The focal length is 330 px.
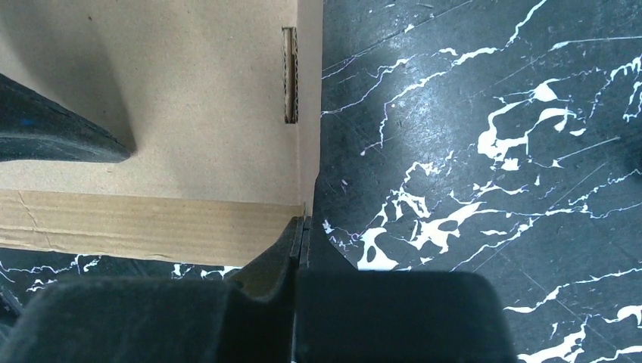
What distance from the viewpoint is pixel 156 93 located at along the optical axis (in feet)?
0.371

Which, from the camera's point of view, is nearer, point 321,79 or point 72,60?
point 72,60

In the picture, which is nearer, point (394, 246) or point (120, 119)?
point (120, 119)

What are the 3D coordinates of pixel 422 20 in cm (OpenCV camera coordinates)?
(4.3, -7.1, 14.1)

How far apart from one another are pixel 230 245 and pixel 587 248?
6.98 inches

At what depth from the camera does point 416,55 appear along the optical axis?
0.145 meters

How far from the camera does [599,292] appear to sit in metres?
0.169

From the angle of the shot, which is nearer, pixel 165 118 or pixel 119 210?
pixel 165 118

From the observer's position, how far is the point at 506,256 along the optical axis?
0.169m

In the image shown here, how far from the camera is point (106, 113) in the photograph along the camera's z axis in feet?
0.384

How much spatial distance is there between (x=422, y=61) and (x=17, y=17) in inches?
6.00

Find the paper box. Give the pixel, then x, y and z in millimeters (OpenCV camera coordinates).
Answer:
[189, 113], at (-46, -25, 114)

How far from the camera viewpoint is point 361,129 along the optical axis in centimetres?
15.9

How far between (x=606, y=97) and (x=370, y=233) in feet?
0.398

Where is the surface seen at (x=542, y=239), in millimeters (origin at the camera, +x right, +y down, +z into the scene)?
(111, 28, 164)

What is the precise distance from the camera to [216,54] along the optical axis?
10.7cm

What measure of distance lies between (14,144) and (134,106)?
0.115 feet

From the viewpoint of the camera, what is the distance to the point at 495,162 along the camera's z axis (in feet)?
0.510
